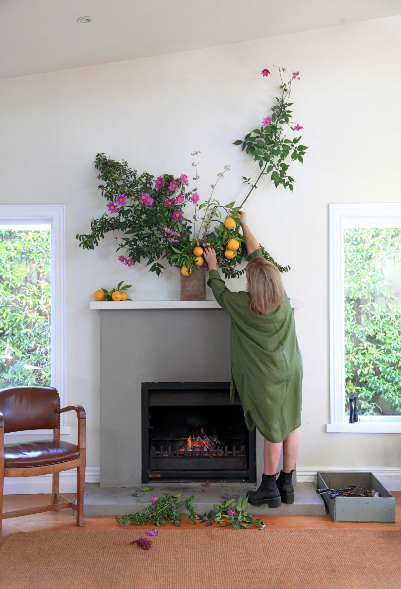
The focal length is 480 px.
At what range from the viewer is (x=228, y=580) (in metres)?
2.21

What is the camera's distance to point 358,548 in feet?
8.15

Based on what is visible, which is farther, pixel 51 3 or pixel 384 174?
pixel 384 174

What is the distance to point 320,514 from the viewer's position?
288 centimetres

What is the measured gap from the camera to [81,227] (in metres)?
3.25

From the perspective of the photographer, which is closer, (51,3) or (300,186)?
(51,3)

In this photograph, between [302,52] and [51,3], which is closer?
[51,3]

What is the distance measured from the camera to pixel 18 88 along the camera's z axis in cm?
323

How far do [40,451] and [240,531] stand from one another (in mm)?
1191

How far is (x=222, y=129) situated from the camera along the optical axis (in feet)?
10.7

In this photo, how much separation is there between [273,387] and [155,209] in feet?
4.32

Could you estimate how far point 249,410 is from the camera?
108 inches

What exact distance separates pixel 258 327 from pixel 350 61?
6.55 feet

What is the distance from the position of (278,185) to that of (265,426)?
1.61m

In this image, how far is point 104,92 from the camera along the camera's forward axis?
324 cm

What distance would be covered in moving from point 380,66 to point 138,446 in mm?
3026

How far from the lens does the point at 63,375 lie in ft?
10.7

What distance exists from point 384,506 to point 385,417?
737 millimetres

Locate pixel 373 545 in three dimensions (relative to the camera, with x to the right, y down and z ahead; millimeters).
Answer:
(910, 1320, 2519)

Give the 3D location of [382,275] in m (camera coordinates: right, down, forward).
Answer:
(1.29, -0.13, 3.40)

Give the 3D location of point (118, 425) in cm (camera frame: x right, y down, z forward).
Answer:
(-53, 85, 311)
